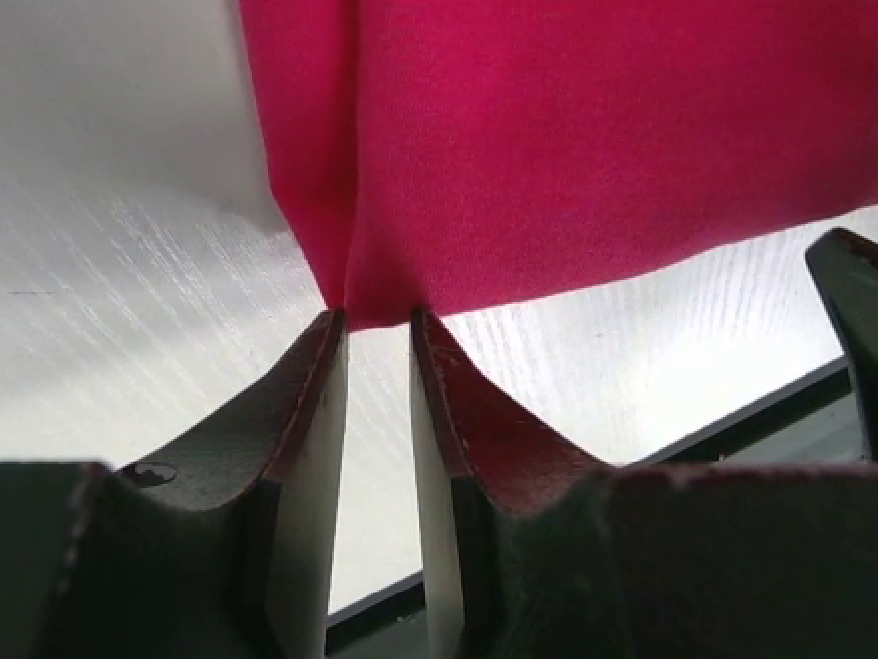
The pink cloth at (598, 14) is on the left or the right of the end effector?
right
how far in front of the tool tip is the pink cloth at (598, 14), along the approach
~0.7 in
